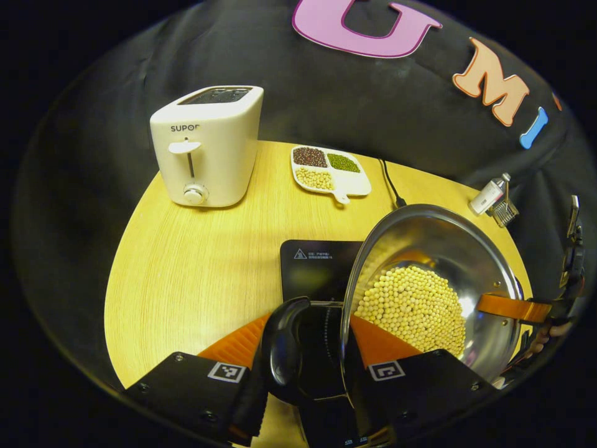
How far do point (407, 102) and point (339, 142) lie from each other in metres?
0.207

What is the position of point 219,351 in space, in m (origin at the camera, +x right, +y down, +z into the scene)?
(-0.041, 0.073, 0.075)

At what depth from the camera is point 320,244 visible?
0.212m

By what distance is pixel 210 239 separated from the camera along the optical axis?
232 mm

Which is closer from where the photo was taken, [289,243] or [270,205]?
[289,243]

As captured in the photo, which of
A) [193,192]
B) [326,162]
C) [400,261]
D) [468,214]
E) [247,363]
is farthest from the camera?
[468,214]

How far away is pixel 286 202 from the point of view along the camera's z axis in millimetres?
300

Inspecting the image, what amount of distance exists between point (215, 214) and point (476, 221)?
66.8 cm

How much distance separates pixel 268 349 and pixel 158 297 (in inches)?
6.65

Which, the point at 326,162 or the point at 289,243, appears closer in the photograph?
the point at 289,243

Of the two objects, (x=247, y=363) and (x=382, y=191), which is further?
(x=382, y=191)

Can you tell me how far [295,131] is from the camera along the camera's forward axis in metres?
0.415

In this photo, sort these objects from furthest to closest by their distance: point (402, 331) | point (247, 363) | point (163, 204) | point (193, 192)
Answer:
point (163, 204)
point (193, 192)
point (402, 331)
point (247, 363)

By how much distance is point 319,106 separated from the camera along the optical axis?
35.7 cm

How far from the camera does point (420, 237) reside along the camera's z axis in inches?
6.98

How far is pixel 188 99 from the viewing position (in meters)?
0.191

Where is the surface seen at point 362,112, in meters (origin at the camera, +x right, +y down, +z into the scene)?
(0.139, -0.283, 0.359)

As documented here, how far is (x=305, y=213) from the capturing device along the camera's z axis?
29.4 centimetres

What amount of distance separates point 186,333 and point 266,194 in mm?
244

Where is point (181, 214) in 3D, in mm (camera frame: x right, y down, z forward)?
(-164, -16, 245)

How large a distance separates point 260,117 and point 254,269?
36.9cm

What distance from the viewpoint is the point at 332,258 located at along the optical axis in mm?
204

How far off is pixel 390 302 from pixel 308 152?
1.130 ft
